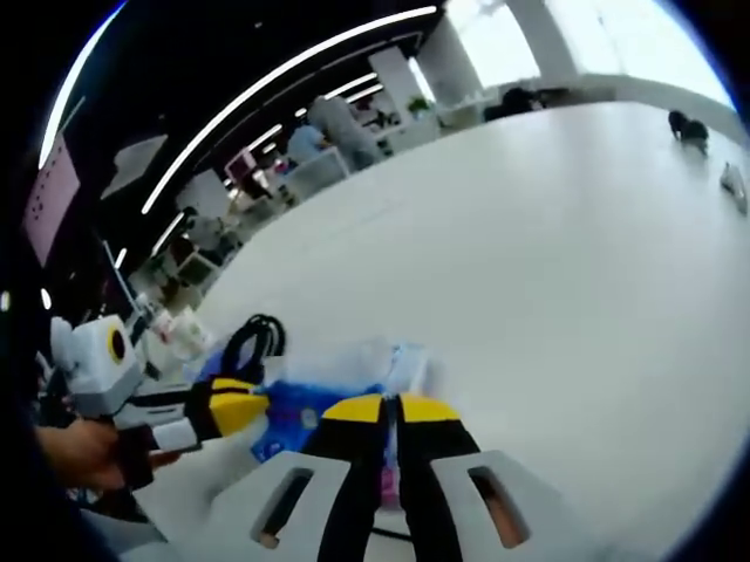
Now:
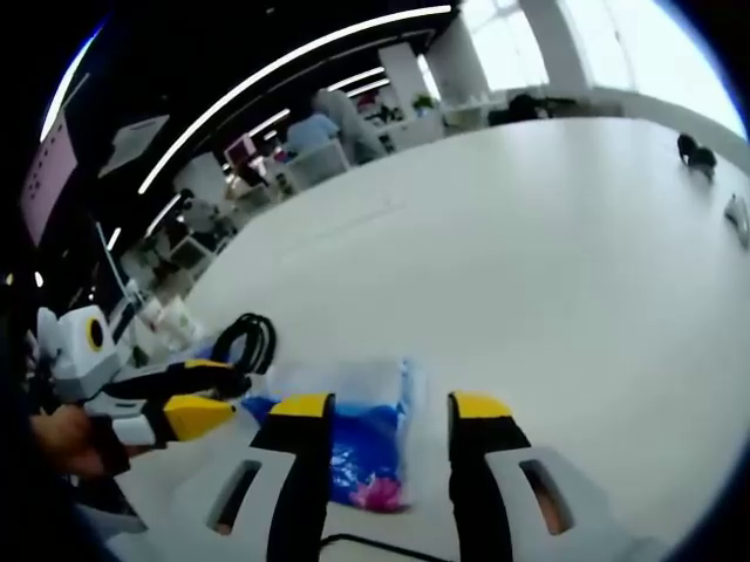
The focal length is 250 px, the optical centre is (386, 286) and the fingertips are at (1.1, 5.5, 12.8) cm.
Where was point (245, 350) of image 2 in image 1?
[255, 350]
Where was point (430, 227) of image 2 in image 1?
[429, 222]
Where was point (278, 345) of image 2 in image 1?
[287, 343]
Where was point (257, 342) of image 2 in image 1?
[266, 342]
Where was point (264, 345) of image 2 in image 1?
[273, 345]
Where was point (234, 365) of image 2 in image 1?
[245, 365]
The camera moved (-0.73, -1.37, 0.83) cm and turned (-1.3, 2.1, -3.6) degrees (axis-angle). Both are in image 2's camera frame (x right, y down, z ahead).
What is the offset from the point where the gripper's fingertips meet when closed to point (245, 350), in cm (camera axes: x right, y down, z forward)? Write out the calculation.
Match in image 1: (255, 350)
Lens distortion: too large to triangulate
Estimated depth ≈ 24.2 cm
Right of the camera ≈ -15.8 cm
Down from the camera ≈ 7.3 cm
Offset = (right, down, depth) − fingertips = (-15.8, 7.3, 24.2) − (1.1, 5.5, 12.8) = (-16.9, 1.8, 11.4) cm
Between the fingers? no
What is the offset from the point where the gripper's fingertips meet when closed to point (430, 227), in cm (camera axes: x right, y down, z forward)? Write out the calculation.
Match in image 1: (429, 222)
Lens distortion: small
Corrected for the turn = (429, 222) rotated by (1.3, -2.1, 3.6) degrees = (424, 219)
Parallax in y = 219 − 227 = -8 px, too small to triangulate
Estimated depth ≈ 33.5 cm
Right of the camera ≈ 6.2 cm
Down from the camera ≈ -8.1 cm
Offset = (right, down, depth) − fingertips = (6.2, -8.1, 33.5) − (1.1, 5.5, 12.8) = (5.1, -13.6, 20.7) cm
Between the fingers? no
